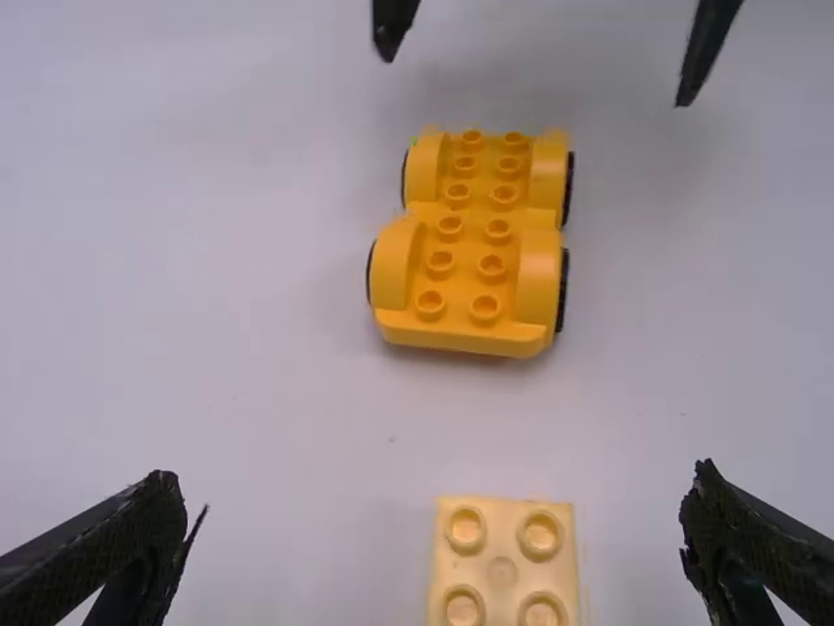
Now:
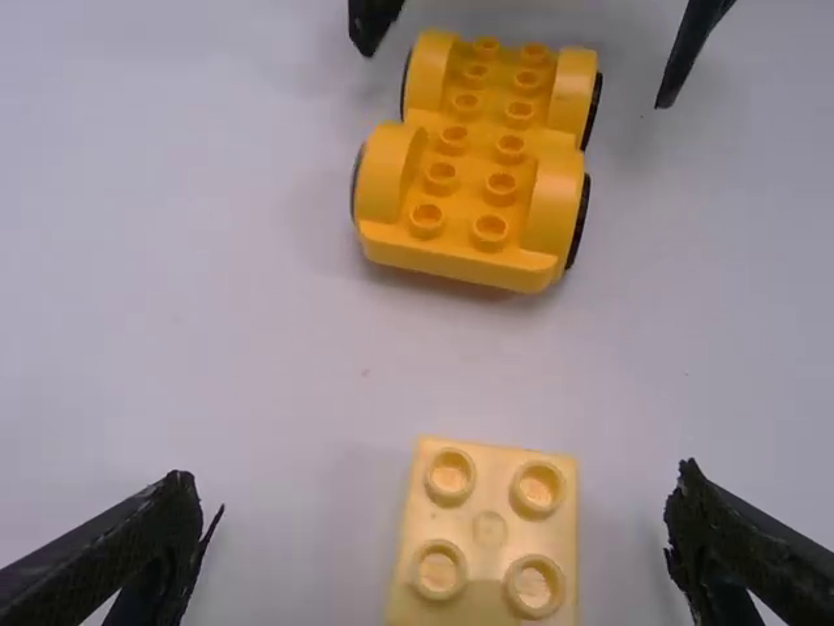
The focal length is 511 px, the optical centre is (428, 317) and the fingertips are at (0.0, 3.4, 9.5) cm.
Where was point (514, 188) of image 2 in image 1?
[502, 269]
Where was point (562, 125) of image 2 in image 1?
[542, 204]
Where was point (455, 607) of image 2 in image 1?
out of view
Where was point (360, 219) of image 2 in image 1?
[375, 307]
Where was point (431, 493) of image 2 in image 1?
[452, 545]
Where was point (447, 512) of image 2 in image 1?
[466, 560]
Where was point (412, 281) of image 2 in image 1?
[423, 356]
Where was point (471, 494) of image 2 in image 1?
[484, 543]
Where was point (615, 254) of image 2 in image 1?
[601, 312]
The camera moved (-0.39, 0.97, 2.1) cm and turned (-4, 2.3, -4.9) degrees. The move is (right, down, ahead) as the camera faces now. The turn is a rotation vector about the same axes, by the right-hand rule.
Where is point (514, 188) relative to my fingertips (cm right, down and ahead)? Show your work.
Same point in image 1: (502, 269)
Lens distortion: small
Corrected for the turn = (502, 269) rotated by (4, -2.3, 4.9) degrees = (487, 239)
Shift in y = 239 - 188 = 51 px
Pixels from centre = 239 - 317 = -78 px
Depth = (focal length * move down - pixels from centre * move ahead) / shift = (511 * 0.97 - (-78) * 2.1) / 51 = (495.67 - (-163.8)) / 51 = 659.47 / 51 = 12.9 cm
Right of the camera = (x - centre x) * depth / focal length = (514 - 428) * 12.9 / 511 = 2.2 cm
Down from the camera = (y - centre y) * depth / focal length = (188 - 317) * 12.9 / 511 = -3.3 cm
From the fingertips = (right, down, depth) - fingertips = (2.2, -3.3, 12.9) - (0.0, 3.4, 9.5) = (2.2, -6.7, 3.4) cm
Between the fingers? no
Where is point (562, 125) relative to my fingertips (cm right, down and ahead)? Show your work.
Same point in image 1: (542, 204)
Lens distortion: small
Corrected for the turn = (542, 204) rotated by (4, -2.3, 4.9) degrees = (533, 177)
Shift in y = 177 - 125 = 52 px
Pixels from centre = 177 - 317 = -140 px
Depth = (focal length * move down - pixels from centre * move ahead) / shift = (511 * 0.97 - (-140) * 2.1) / 52 = (495.67 - (-294)) / 52 = 789.67 / 52 = 15.2 cm
Right of the camera = (x - centre x) * depth / focal length = (562 - 428) * 15.2 / 511 = 4.0 cm
Down from the camera = (y - centre y) * depth / focal length = (125 - 317) * 15.2 / 511 = -5.7 cm
From the fingertips = (right, down, depth) - fingertips = (4.0, -5.7, 15.2) - (0.0, 3.4, 9.5) = (4.0, -9.1, 5.7) cm
Between the fingers? no
